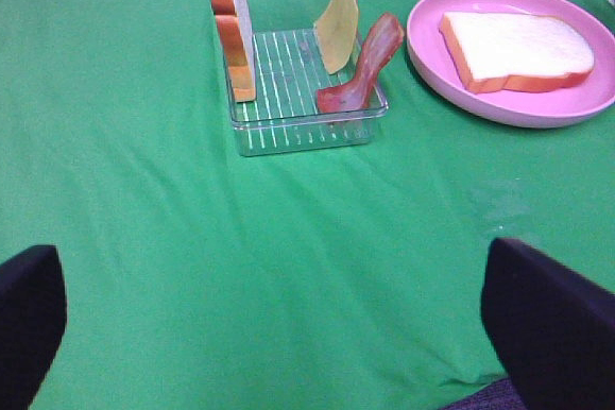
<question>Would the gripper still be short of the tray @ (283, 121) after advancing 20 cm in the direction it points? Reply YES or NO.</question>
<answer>YES</answer>
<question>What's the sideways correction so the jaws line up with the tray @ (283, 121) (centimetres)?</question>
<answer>Close to 1.3 cm to the right.</answer>
